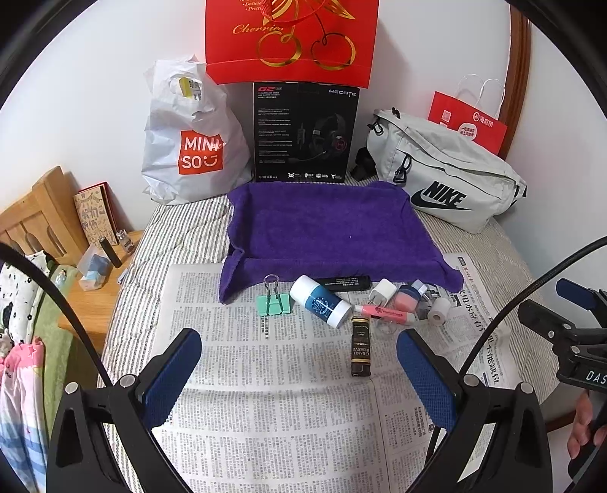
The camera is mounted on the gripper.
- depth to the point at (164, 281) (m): 0.313
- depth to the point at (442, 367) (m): 0.069
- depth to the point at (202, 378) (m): 0.216
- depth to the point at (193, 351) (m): 0.090
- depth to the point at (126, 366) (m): 0.209
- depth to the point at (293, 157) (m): 0.483
